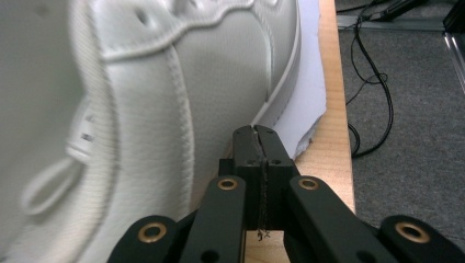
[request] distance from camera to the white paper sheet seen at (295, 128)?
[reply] Maybe 6.4 inches.
